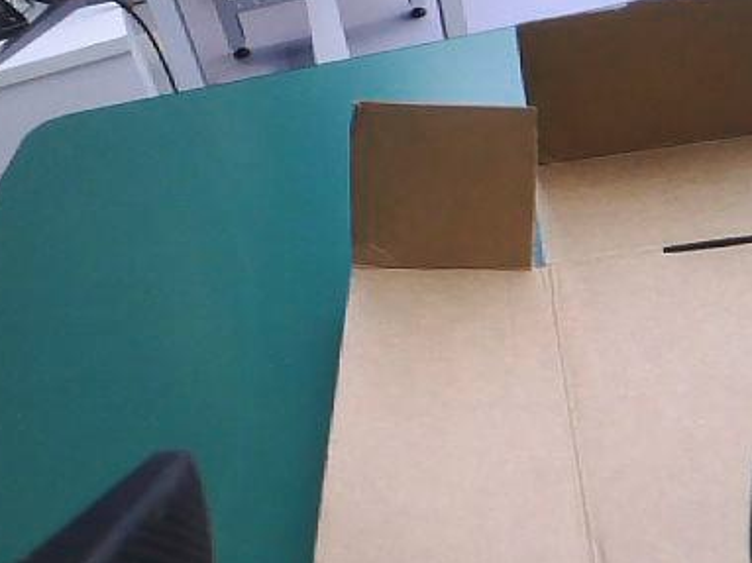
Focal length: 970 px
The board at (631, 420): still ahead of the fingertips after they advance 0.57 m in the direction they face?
nope

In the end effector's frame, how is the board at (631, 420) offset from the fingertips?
right: 0.067 m, down: 0.129 m, forward: 0.241 m

